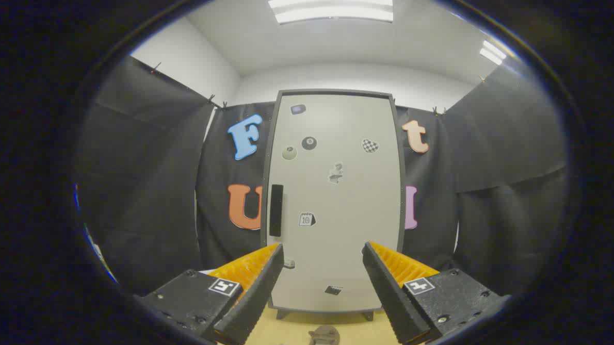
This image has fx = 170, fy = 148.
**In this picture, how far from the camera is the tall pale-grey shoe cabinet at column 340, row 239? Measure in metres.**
0.390m.

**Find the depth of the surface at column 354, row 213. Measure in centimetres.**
40.1cm.

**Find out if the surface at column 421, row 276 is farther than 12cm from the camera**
No.

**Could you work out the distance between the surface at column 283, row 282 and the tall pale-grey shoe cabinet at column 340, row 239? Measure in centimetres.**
23.5cm.

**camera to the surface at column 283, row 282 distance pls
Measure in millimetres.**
381mm.

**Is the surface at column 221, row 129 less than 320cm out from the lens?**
Yes.

